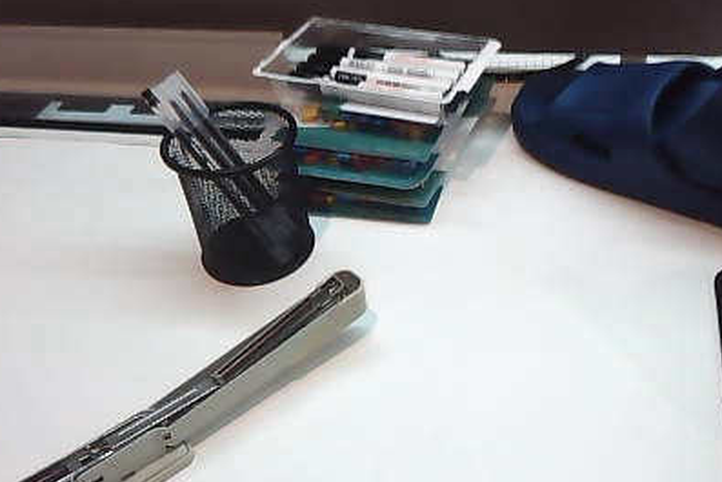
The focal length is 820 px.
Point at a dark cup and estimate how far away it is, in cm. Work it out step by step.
Position in the image: (250, 210)
Edges: (222, 104), (251, 283)
Size in the image = sqrt((251 - 222)^2 + (283 - 104)^2) = 181 px
True size: about 12.8 cm
Depth = focal length * true size / size in the image = 820 * 12.8 / 181 = 58.0 cm
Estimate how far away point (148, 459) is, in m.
0.46
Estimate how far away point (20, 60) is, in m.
0.84
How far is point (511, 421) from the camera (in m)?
0.47
